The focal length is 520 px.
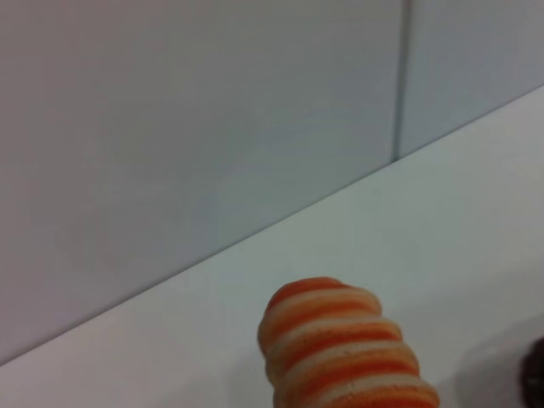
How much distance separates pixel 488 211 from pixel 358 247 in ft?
0.37

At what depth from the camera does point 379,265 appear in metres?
0.43

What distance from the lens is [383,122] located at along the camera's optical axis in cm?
44.5

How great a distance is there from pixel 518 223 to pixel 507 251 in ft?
0.10

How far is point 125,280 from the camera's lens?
434 mm

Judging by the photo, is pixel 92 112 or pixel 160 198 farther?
pixel 160 198

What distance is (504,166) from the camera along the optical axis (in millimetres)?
471

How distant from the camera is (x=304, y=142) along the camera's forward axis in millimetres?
416

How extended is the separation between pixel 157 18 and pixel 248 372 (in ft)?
0.84

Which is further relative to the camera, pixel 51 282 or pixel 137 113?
pixel 51 282

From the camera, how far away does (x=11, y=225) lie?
340mm

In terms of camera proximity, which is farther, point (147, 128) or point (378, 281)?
point (378, 281)

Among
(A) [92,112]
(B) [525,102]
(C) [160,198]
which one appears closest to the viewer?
(A) [92,112]

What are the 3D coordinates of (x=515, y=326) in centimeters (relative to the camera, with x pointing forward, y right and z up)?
(38.0, 17.5, -8.8)

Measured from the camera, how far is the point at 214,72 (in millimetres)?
330

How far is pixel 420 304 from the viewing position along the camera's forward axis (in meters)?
0.40

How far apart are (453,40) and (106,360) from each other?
0.38m

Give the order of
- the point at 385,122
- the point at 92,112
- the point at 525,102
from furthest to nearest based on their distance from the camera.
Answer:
1. the point at 525,102
2. the point at 385,122
3. the point at 92,112

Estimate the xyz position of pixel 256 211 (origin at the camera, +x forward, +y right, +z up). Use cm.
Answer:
(45.0, -1.3, -0.6)

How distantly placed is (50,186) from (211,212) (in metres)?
0.13

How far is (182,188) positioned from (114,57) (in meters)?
0.12

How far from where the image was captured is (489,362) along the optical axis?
0.37 m

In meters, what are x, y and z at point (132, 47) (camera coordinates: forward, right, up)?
(0.294, -0.078, 0.088)
